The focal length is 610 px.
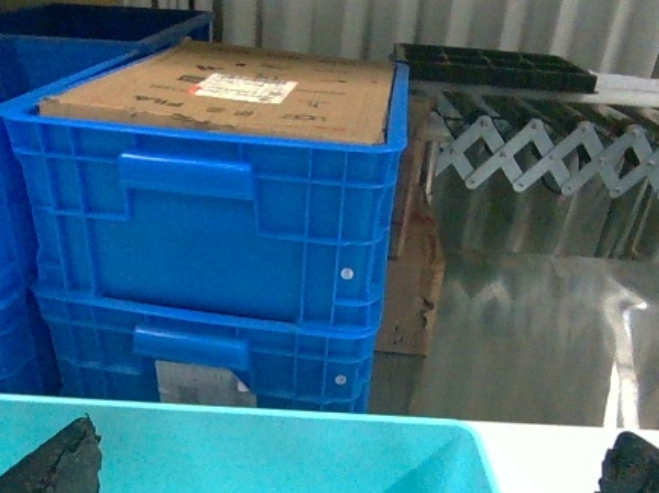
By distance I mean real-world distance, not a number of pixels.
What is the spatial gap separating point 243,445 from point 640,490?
276 millimetres

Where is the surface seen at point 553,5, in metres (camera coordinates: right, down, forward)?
(0.636, -0.686, 1.844)

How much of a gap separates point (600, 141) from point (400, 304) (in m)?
0.708

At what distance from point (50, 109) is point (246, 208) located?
0.180 m

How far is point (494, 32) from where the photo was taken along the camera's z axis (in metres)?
1.883

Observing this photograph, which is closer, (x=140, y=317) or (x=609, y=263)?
(x=140, y=317)

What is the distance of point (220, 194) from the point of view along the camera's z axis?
0.459 metres

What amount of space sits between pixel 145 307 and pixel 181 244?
0.070m

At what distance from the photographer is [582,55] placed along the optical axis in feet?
6.293

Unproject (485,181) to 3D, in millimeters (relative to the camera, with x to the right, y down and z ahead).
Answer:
(364, -150, 1478)

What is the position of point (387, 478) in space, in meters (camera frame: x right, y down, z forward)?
(0.034, 0.136, 0.345)

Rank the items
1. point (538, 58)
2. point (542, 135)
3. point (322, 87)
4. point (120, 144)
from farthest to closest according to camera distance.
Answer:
point (538, 58) → point (542, 135) → point (322, 87) → point (120, 144)

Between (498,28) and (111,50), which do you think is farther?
(498,28)

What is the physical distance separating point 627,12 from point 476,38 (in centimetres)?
42.6

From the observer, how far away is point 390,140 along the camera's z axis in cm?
47.8

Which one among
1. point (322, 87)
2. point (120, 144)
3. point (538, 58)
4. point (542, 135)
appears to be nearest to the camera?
point (120, 144)

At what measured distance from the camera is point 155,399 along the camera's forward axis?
1.863ft

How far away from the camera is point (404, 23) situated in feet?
6.269

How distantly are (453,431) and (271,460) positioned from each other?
0.343 ft

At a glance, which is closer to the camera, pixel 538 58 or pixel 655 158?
pixel 655 158

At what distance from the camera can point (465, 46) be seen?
1.921 m

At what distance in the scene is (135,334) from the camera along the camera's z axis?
0.515m

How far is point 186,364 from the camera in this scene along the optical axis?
0.545m
